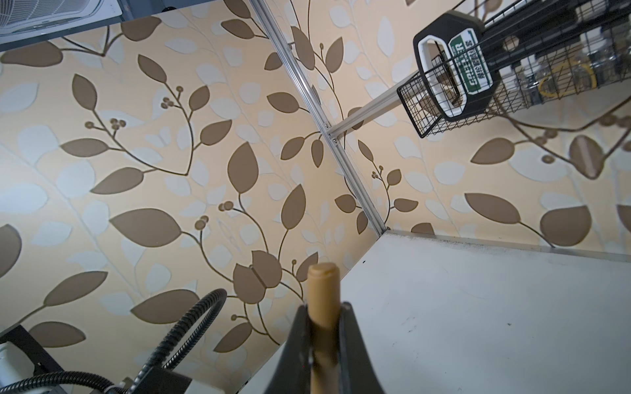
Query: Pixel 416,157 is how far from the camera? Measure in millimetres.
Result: 610 mm
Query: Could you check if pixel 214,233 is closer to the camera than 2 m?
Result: yes
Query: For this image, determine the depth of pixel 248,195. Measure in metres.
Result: 0.712 m
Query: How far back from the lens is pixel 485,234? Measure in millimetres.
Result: 573 mm
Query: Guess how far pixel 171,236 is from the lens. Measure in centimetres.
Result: 61.2 cm
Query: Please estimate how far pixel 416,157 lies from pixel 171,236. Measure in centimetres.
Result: 71.1 cm
